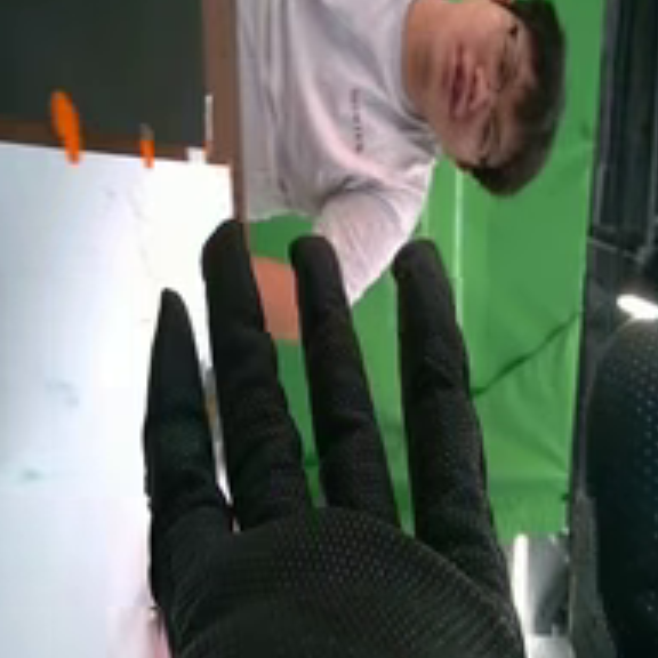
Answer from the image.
the point at (x=128, y=210) distance to camera: 26 centimetres
the point at (x=203, y=169) distance to camera: 39 centimetres
the point at (x=464, y=241) distance to camera: 143 centimetres
